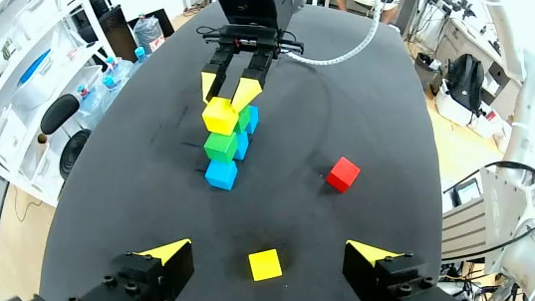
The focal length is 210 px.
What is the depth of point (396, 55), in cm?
43.2
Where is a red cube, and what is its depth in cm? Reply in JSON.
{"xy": [342, 173], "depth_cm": 25.4}
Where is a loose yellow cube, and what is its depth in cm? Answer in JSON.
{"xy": [264, 263], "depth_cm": 20.9}
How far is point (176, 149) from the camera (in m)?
0.31
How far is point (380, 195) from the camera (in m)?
0.27
